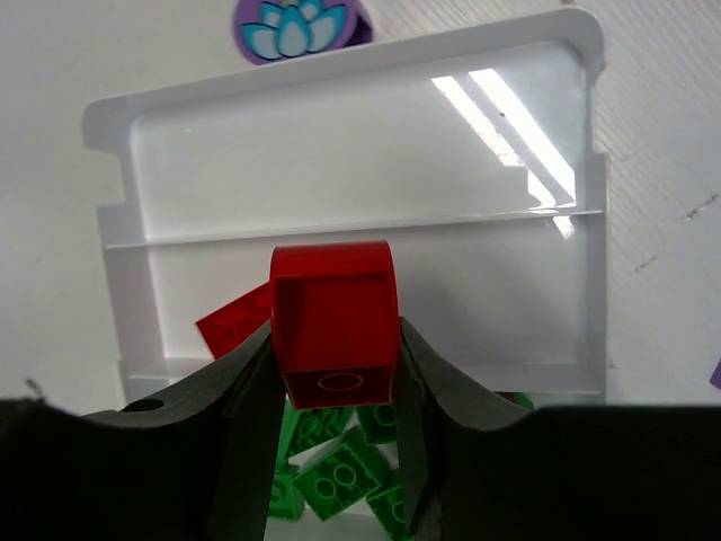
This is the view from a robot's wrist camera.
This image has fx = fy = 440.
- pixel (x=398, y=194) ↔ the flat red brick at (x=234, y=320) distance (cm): 11.6
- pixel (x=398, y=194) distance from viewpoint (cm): 23.4
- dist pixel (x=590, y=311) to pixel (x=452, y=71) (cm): 13.5
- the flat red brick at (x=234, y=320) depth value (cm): 25.1
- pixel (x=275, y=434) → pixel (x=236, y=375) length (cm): 3.2
